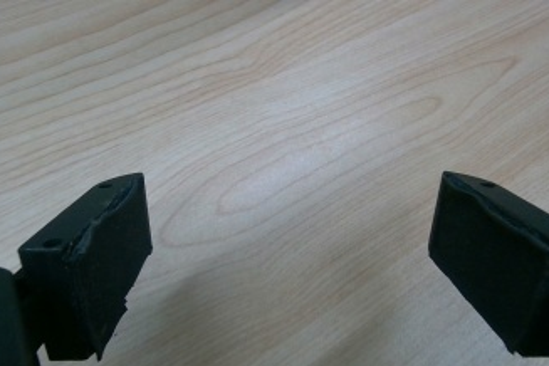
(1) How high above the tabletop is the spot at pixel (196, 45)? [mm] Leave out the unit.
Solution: 0
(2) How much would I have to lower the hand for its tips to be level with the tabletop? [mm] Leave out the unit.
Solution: 19
